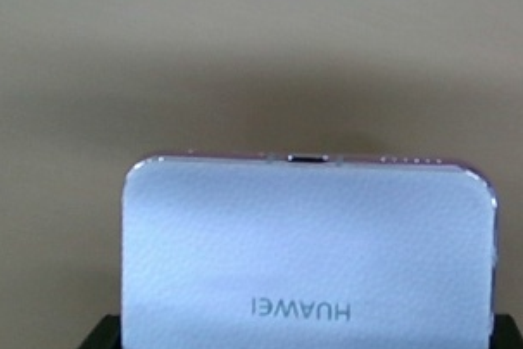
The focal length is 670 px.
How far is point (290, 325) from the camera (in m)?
0.13
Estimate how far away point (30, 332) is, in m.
0.22
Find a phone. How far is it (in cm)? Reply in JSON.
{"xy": [306, 294], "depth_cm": 12.7}
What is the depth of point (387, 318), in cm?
12.7
